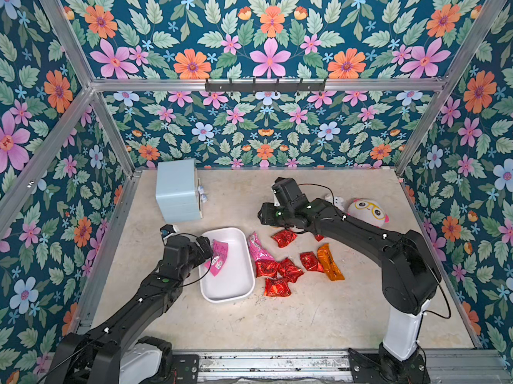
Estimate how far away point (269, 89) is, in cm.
96.0
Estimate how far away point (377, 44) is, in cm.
86.4
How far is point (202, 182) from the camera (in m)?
1.177
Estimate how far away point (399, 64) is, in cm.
91.5
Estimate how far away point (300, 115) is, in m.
1.069
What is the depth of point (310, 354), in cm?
77.7
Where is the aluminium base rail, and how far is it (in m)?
(231, 380), 0.734 m
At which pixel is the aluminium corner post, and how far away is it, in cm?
(463, 65), 88.4 cm
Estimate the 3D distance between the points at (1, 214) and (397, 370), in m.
0.955
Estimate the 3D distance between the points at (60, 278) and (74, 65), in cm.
65.5
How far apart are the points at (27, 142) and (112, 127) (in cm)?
37.8
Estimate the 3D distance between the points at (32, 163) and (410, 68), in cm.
114.7
